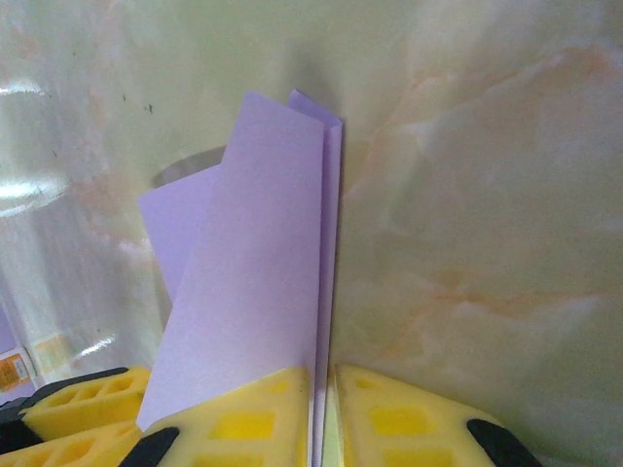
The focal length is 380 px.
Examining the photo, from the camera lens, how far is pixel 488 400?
0.068 m

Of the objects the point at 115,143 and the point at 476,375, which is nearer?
the point at 476,375

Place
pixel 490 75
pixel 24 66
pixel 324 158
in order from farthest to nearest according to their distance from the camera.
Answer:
pixel 24 66, pixel 324 158, pixel 490 75

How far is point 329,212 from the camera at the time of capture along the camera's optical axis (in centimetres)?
7.8

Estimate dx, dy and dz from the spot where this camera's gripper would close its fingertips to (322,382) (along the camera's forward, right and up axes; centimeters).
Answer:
(0.1, 0.0, 0.0)

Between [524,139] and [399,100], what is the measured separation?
0.020 m

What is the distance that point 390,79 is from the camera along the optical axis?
0.206 ft

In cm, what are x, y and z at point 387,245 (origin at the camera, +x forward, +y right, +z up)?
(7.3, 1.4, -0.2)

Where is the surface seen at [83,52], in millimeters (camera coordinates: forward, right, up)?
(135, -83, 66)

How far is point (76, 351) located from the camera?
0.943 feet

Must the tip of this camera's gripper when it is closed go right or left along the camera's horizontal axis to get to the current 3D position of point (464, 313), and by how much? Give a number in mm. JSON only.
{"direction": "right", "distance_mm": 25}

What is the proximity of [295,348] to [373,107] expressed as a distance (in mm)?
57

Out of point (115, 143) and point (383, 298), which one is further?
point (115, 143)

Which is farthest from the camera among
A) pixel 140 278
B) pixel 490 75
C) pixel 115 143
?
pixel 140 278

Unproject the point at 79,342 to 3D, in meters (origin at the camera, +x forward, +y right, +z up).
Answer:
(0.274, -0.171, -0.079)

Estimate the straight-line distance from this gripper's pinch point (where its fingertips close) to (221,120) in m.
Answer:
0.070

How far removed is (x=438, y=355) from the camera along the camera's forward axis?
7.2 centimetres

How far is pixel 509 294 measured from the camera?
0.196 feet

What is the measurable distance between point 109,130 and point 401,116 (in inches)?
4.71

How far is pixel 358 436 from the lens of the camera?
2.38 inches

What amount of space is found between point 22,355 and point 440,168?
2.005 ft

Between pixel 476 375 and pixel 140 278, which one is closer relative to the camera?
pixel 476 375

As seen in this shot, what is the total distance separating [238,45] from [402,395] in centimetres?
8.1

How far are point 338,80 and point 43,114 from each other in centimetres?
17.9

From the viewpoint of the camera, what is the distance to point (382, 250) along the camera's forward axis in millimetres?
74

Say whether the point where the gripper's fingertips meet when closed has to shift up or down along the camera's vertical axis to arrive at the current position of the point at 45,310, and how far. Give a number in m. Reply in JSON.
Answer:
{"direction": "down", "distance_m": 0.030}

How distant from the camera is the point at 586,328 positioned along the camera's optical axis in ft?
0.177
